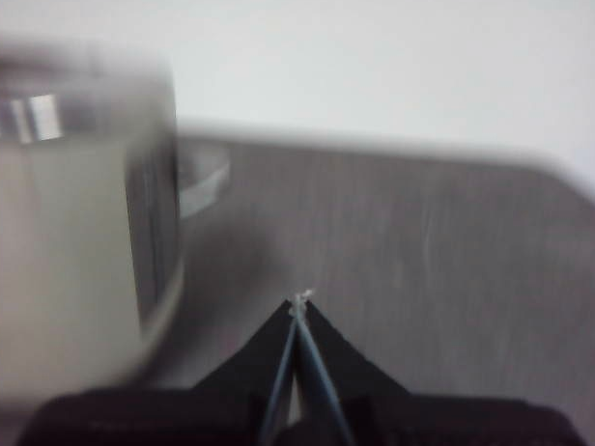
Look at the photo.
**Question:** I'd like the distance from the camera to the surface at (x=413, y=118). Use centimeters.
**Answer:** About 75.3 cm

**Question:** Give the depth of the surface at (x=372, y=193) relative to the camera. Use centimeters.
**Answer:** About 55.7 cm

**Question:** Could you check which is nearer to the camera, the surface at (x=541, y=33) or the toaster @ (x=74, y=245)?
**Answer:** The toaster @ (x=74, y=245)

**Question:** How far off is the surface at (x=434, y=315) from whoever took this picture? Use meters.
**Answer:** About 0.354 m

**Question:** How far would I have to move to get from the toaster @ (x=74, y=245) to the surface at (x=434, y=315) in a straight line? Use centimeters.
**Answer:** About 27.2 cm

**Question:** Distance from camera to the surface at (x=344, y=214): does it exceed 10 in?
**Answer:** Yes

